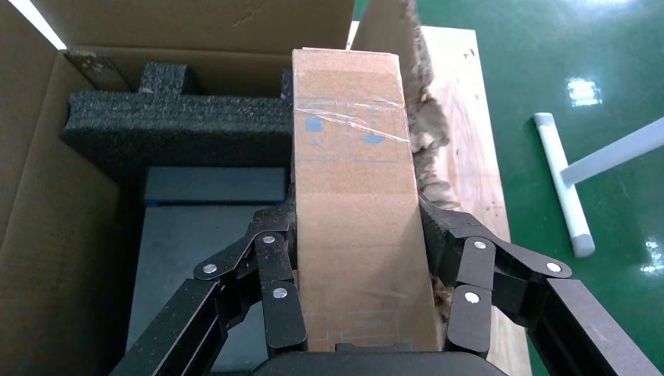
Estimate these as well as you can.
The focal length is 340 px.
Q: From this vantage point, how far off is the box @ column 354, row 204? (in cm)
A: Looks like 14 centimetres.
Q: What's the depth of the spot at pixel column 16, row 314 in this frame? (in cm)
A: I'd estimate 26 centimetres.
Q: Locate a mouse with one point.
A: There isn't a mouse in this view.
